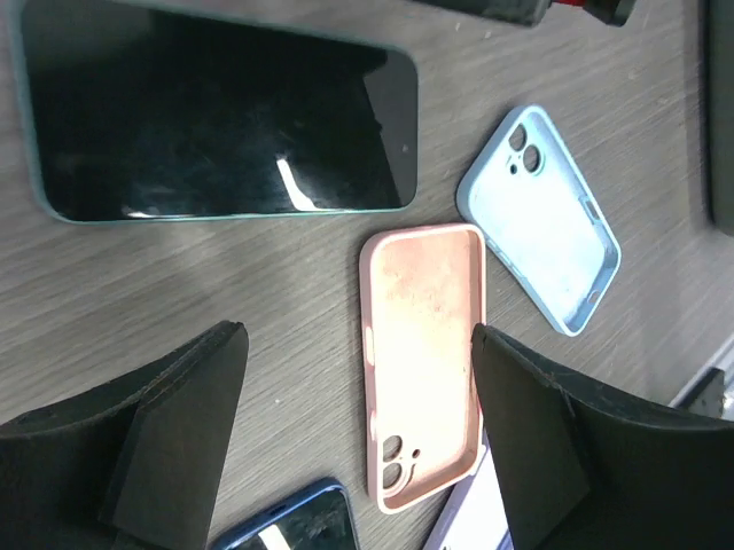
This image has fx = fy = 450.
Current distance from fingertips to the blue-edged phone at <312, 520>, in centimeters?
12.1 cm
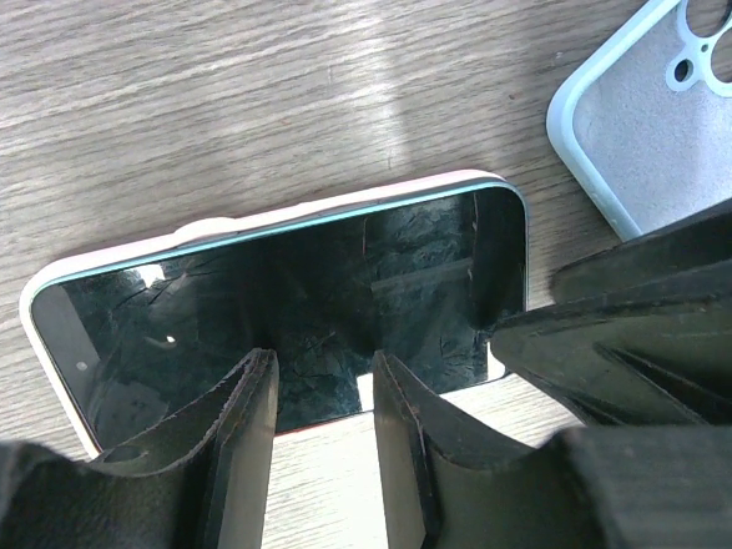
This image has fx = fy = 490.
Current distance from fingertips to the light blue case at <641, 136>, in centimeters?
12.5 cm
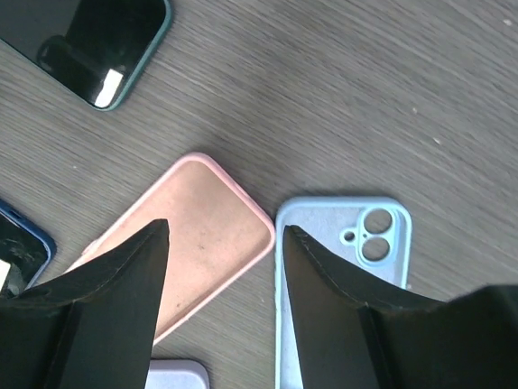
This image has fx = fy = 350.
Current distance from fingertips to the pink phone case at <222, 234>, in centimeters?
6.8 cm
